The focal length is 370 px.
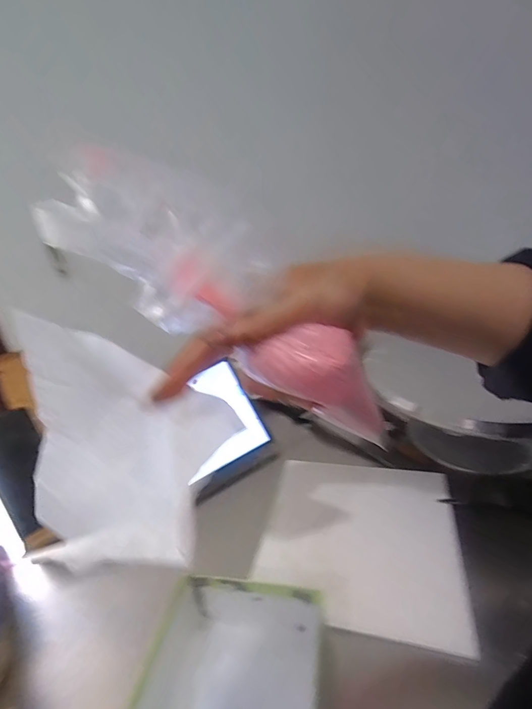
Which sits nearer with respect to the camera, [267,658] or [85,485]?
[85,485]

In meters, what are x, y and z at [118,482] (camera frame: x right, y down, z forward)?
(-0.104, 0.090, 0.262)

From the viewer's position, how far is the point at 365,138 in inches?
13.24

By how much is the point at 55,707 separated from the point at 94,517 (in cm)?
26.5

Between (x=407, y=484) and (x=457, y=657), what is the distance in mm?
188

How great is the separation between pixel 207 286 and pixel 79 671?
1.457ft

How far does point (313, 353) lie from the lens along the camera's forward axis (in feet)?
0.72

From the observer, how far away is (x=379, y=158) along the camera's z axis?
0.34 metres

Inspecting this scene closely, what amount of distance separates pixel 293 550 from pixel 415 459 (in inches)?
8.56

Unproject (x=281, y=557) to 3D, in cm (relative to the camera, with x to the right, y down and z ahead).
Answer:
(1.8, 22.6, 41.3)

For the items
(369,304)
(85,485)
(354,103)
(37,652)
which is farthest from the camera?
(37,652)

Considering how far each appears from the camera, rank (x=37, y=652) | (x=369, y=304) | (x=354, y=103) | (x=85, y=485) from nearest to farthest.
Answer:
1. (x=369, y=304)
2. (x=85, y=485)
3. (x=354, y=103)
4. (x=37, y=652)

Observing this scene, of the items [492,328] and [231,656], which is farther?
[231,656]

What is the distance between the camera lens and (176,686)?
32.5 centimetres

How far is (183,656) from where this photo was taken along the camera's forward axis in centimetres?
34.3

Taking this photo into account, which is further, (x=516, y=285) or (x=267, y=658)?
(x=267, y=658)

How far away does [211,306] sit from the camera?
0.22 meters

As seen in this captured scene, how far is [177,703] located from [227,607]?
79 millimetres

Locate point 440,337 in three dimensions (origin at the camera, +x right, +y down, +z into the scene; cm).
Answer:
(13.3, -1.3, 28.3)

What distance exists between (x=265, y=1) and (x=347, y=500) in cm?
50.8

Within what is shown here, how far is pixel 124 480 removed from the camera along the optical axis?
0.850ft

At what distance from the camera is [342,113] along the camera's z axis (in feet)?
1.08

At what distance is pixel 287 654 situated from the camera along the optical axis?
1.084ft
